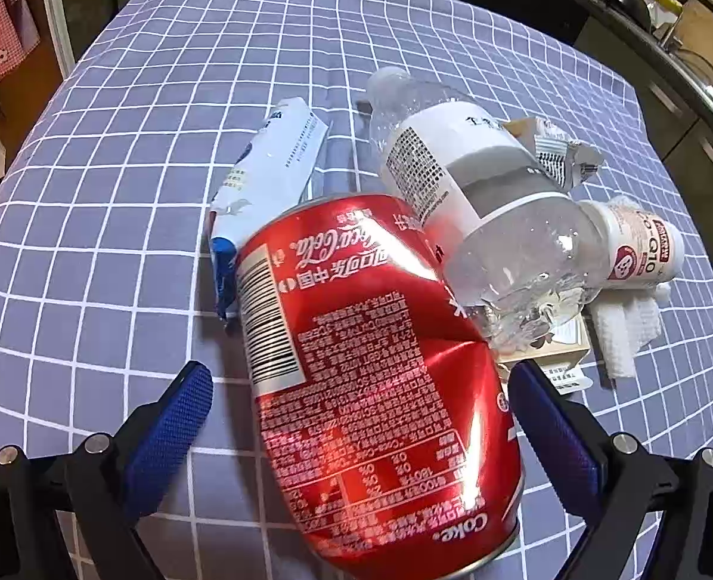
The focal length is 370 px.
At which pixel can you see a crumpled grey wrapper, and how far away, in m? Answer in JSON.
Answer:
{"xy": [562, 149], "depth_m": 0.159}

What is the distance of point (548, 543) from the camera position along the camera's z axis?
0.387ft

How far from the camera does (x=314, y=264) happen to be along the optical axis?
9.0 centimetres

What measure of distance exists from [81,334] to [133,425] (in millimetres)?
74

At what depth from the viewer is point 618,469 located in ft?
0.187

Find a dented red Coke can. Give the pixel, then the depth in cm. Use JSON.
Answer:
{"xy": [375, 379], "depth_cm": 8.4}

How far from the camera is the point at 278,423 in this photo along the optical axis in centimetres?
8.5

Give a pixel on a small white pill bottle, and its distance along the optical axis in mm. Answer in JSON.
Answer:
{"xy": [639, 247], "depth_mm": 141}

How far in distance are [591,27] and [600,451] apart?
1058 mm

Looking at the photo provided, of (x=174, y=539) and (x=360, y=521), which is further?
(x=174, y=539)

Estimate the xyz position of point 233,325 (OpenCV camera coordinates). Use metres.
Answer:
(-0.048, 0.014, 0.137)

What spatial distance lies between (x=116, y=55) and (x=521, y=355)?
33.7cm

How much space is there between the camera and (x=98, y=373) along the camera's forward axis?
11.5 centimetres

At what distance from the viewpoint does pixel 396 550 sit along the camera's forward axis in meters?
0.068

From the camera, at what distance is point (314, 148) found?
17.1cm

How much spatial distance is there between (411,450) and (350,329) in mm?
32

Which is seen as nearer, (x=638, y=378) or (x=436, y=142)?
(x=436, y=142)

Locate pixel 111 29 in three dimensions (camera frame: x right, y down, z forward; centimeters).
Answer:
(-22.6, -23.1, 21.2)

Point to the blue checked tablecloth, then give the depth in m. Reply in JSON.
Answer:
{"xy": [120, 170], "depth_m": 0.156}

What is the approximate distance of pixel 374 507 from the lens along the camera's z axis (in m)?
0.073

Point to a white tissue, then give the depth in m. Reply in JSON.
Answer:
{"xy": [626, 332], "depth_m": 0.165}

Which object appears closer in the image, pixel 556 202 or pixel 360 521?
pixel 360 521

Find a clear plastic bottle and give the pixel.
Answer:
(479, 207)
